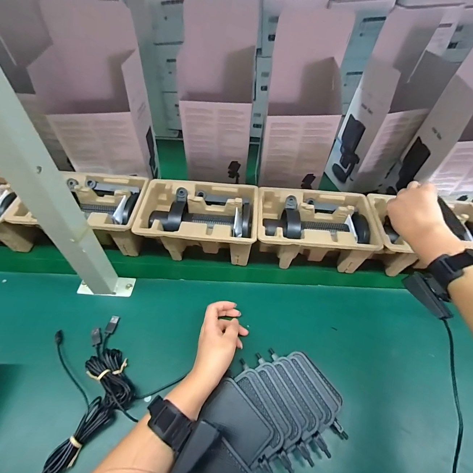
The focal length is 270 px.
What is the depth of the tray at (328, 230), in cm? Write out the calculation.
Edges: (257, 232), (382, 240)
Actual span ≈ 26.5 cm
Span in pixels = sqrt((382 - 257)^2 + (240 - 232)^2) = 125 px
Depth = focal length * actual span / span in pixels = 270 * 26.5 / 125 = 57.2 cm
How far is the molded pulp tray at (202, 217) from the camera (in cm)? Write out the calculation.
Edges: (133, 222), (257, 231)
Actual span ≈ 25.8 cm
Span in pixels = sqrt((257 - 133)^2 + (231 - 222)^2) = 124 px
Depth = focal length * actual span / span in pixels = 270 * 25.8 / 124 = 56.2 cm
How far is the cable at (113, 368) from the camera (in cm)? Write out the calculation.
Edges: (107, 322), (126, 409)
Actual span ≈ 13.7 cm
Span in pixels = sqrt((126 - 107)^2 + (409 - 322)^2) = 89 px
Depth = focal length * actual span / span in pixels = 270 * 13.7 / 89 = 41.6 cm
